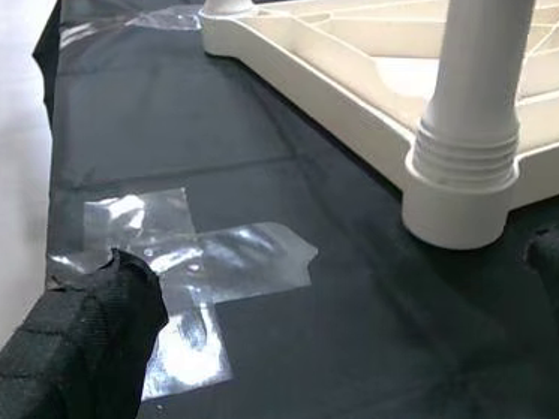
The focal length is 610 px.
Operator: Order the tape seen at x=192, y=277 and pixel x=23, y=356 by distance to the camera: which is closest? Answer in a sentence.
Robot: Out of the tape seen at x=192, y=277 and pixel x=23, y=356, closest to the camera is pixel x=23, y=356.
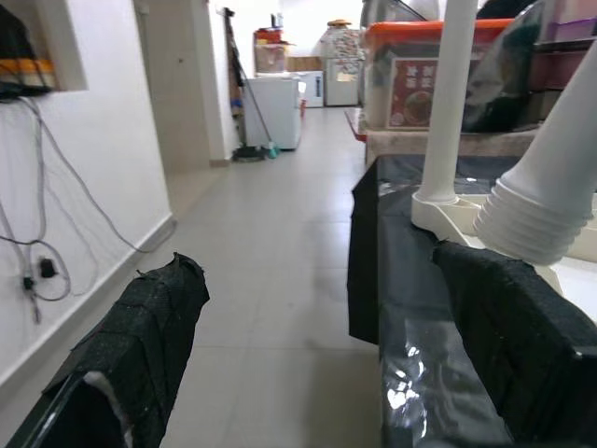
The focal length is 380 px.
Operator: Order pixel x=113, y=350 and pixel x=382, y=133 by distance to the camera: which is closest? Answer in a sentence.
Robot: Out of pixel x=113, y=350 and pixel x=382, y=133, closest to the camera is pixel x=113, y=350.
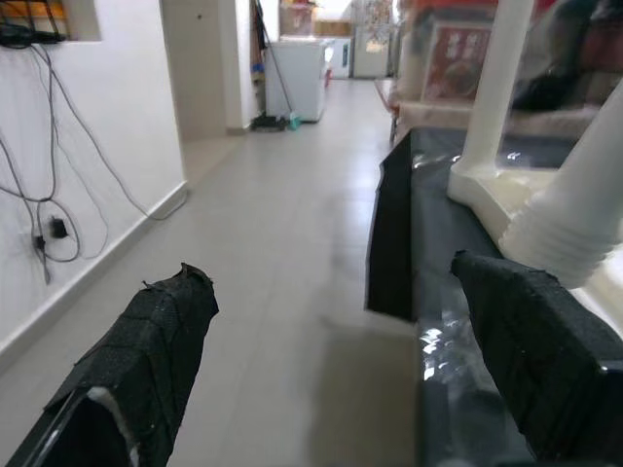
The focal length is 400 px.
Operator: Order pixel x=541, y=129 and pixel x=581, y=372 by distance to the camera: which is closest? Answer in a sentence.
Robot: Out of pixel x=541, y=129 and pixel x=581, y=372, closest to the camera is pixel x=581, y=372.
